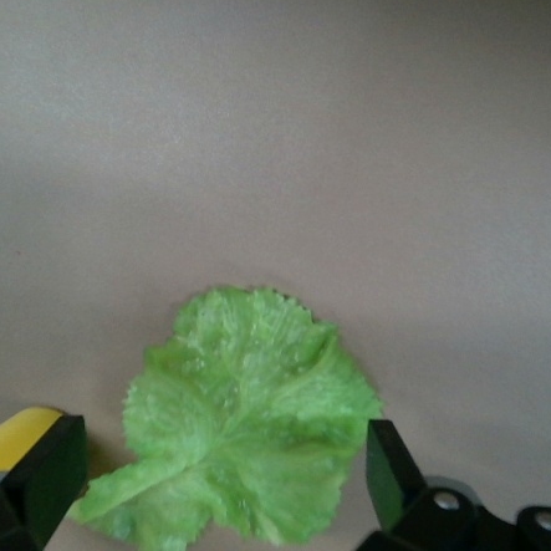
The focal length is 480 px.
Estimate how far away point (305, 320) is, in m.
0.235
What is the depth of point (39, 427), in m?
0.237
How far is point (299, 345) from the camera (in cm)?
23.4
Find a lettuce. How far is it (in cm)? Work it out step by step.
Location: (234, 433)
Opposite edges: (130, 383), (343, 485)
Apparent size = sqrt((343 - 130)**2 + (485 - 383)**2) = 236 px
Physical size ~ 10.9 cm
Depth = focal length * physical size / apparent size = 480 * 10.9 / 236 = 22.2 cm
